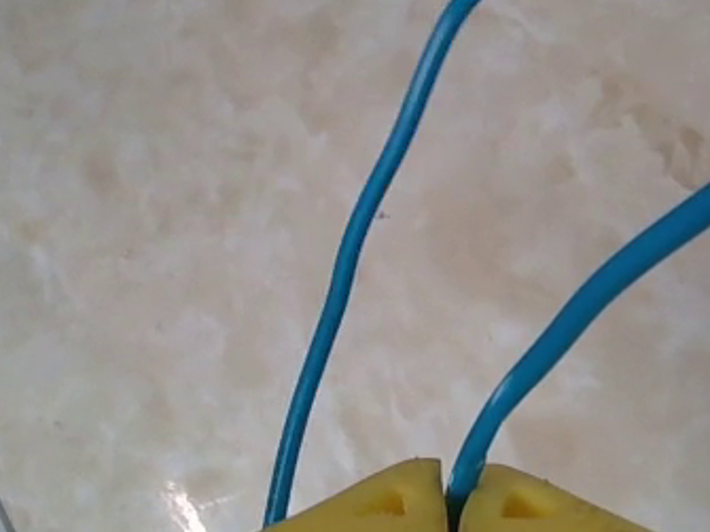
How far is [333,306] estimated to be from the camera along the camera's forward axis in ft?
1.010

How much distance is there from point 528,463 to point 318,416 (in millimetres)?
75

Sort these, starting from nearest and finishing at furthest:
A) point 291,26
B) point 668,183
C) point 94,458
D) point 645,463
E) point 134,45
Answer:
point 645,463 → point 668,183 → point 94,458 → point 291,26 → point 134,45

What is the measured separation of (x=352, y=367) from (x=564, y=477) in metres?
0.083

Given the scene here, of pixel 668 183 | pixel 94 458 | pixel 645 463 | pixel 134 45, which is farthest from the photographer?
pixel 134 45

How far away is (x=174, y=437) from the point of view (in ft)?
1.041

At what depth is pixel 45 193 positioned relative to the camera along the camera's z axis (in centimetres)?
37.6

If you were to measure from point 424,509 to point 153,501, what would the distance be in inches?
9.85

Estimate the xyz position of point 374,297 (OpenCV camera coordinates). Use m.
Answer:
(0.008, 0.011, 0.311)

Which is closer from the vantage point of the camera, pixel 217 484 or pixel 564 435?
pixel 564 435

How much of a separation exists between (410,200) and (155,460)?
0.132 m

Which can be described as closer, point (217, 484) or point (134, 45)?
point (217, 484)

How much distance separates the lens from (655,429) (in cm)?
26.4

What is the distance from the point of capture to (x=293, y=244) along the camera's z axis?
329mm

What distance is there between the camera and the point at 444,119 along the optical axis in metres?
0.326

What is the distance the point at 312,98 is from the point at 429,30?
0.057 m

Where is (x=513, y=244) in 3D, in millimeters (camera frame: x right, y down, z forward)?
(58, -8, 300)

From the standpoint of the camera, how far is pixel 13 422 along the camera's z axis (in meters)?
0.341

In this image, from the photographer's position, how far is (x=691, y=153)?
290mm

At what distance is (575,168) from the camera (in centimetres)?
30.2

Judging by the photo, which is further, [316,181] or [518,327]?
[316,181]

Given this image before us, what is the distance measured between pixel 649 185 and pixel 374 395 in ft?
0.406

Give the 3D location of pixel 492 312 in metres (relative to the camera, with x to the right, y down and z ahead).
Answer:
(0.049, 0.016, 0.294)
